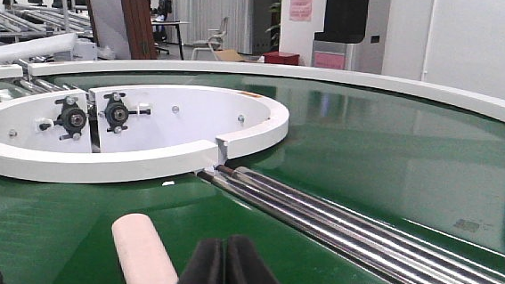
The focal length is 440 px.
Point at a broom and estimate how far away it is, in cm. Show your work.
Location: (143, 262)
Edge pixels: (124, 272), (166, 252)
Size in pixels = √((166 − 124)² + (272 − 252)²) = 47 px
Real size ≈ 3.7 cm
Depth = focal length × real size / size in pixels = 440 × 3.7 / 47 = 34.6 cm
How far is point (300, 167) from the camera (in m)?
0.737
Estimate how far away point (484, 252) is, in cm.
49.1
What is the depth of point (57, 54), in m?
2.005
